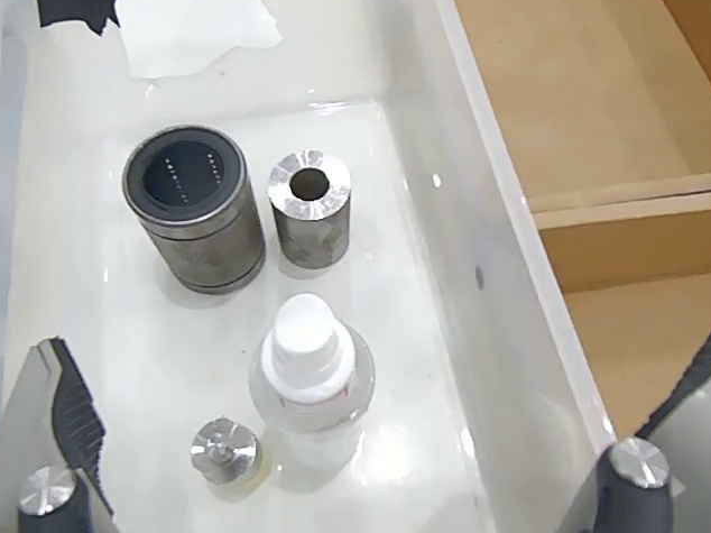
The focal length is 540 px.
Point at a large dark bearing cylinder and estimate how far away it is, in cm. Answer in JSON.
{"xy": [184, 209], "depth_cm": 21.9}
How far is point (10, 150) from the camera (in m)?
0.211
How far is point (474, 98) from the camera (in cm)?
21.2
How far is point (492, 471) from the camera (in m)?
0.246
